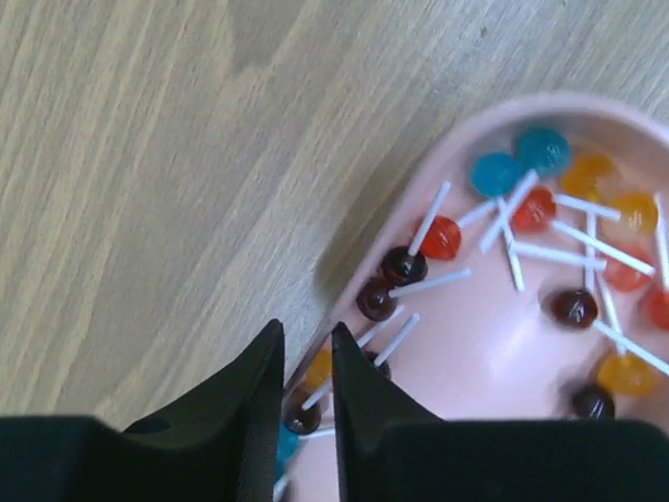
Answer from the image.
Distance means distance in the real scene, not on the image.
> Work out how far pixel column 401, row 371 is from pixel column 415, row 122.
approx. 87 mm
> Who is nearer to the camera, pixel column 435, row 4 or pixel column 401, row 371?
pixel column 435, row 4
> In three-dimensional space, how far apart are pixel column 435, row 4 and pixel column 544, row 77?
approx. 40 mm
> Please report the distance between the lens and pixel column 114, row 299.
approx. 194 mm
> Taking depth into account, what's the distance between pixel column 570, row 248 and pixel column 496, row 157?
approx. 40 mm
